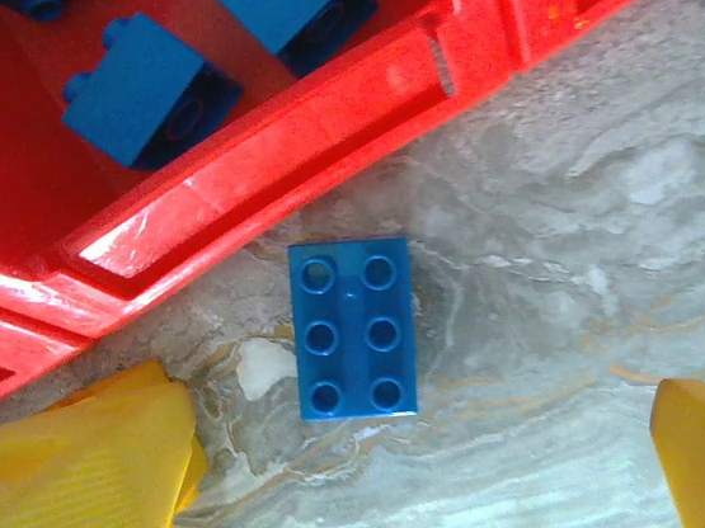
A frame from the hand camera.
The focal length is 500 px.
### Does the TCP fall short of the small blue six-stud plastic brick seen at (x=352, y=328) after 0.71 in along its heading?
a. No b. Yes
b. Yes

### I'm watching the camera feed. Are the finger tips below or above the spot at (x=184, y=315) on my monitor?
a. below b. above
a. below

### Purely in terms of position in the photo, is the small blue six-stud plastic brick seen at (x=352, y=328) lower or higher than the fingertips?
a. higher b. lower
a. higher

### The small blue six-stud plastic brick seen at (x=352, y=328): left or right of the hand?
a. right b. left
b. left

